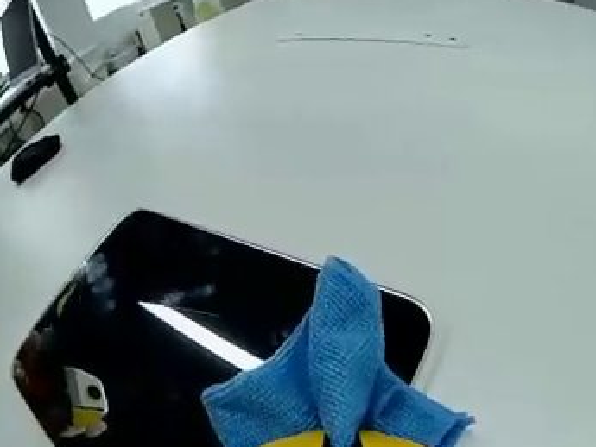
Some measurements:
What is the distance between the camera and the surface at column 239, row 4? A rough figure will do. Tell me briefly.
Answer:
3340 mm from the camera.
In three-dimensional space, how far apart are the surface at column 329, row 7 and the surface at column 558, row 182? A rough figure will do. Tell me briefly.
Answer:
Around 666 mm, point to point.
Give me the range from the camera to the surface at column 558, row 182. A rough figure will do. Answer in a sentence.
Answer:
That's 192 mm.
Between the surface at column 240, row 88 and the surface at column 425, row 4, what's the distance? A rough figure will do. Tell me briefly.
Answer:
Close to 481 mm.
Checking: how far is the surface at column 329, row 7 from my camera right now? A rough figure will do. Tell me briefly.
Answer:
682 mm or so.
Who's farther from the camera here, the surface at column 240, row 88 or the surface at column 425, row 4? Answer in a sentence.
Answer:
The surface at column 425, row 4 is the more distant one.
Where along the depth axis is the surface at column 289, row 81, counting from the camera? A rough figure will do. Tell me briefly.
Answer:
Estimated at 380 mm.
Looking at this photo, what's the depth of the surface at column 470, row 4? A rough figure will do. Answer in a sentence.
Answer:
The depth is 590 mm.
